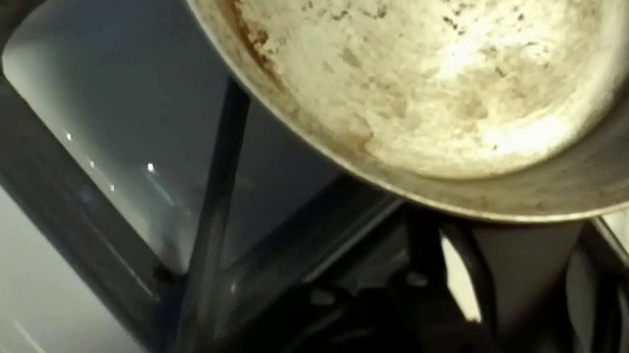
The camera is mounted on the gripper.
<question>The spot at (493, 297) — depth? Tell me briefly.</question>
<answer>The depth of the spot at (493, 297) is 0.131 m.</answer>
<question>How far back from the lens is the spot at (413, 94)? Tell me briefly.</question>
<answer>The range from the camera to the spot at (413, 94) is 0.179 m.</answer>
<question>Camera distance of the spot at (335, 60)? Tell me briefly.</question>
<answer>From the lens, the spot at (335, 60) is about 0.177 m away.</answer>
